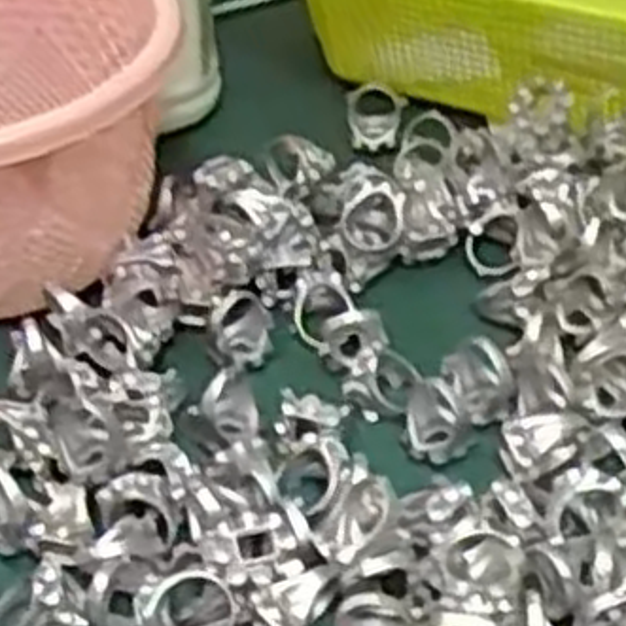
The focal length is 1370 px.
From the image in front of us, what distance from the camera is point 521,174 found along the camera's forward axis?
1.618 feet

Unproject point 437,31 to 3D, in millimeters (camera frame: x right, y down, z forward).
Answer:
(47, -107, 546)

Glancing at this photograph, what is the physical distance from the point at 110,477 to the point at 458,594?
0.341 feet

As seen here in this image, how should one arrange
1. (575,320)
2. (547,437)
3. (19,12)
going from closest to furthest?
(547,437) → (575,320) → (19,12)

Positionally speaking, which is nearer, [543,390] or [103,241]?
[543,390]

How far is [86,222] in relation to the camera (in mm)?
458

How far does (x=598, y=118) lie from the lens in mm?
505

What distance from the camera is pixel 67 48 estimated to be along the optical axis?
525mm

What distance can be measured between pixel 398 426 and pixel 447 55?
0.607ft

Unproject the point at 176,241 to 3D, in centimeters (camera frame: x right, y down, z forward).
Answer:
(-4.7, -2.4, 47.1)

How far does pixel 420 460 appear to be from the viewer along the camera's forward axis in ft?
1.348

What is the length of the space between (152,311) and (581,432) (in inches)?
5.80

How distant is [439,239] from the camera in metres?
0.483

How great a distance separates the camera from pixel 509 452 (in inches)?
15.68

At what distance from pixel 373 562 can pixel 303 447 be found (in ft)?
0.195

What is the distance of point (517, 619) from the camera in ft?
1.115

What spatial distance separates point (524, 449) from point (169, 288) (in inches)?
5.25

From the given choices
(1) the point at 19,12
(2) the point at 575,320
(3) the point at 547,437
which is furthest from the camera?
(1) the point at 19,12

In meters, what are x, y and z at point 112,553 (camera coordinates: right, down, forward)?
(-0.053, 0.064, 0.359)

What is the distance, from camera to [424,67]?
0.559m

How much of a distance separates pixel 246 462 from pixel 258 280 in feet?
0.291
